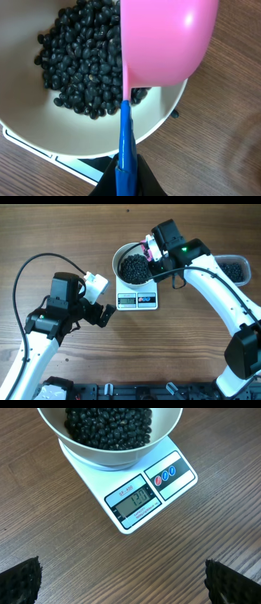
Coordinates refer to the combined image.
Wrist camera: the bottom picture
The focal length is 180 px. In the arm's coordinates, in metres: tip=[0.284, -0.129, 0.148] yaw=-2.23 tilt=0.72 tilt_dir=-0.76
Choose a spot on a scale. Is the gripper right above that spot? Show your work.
Scale: at (132, 501)
Going straight down, the gripper lands at: (116, 559)
Offset right in the image ~ 0.019 m
Offset up in the image ~ 0.080 m
Image right, in the arm's axes = (cos(yaw), sin(yaw)) = (cos(-2.23), sin(-2.23)) = (-0.612, -0.790)
Image up, in the arm's axes = (-sin(yaw), cos(yaw)) = (0.790, -0.612)
Move = offset right * image right + offset up * image up = 0.019 * (-0.612, -0.790) + 0.080 * (0.790, -0.612) = (0.052, -0.064) m
Goal = tip + move = (0.284, -0.129) + (0.052, -0.064) = (0.336, -0.193) m
Distance to move = sqrt(0.052**2 + (-0.064)**2) = 0.082 m
Lined up (within 0.02 m)? 0.082 >= 0.02, so no
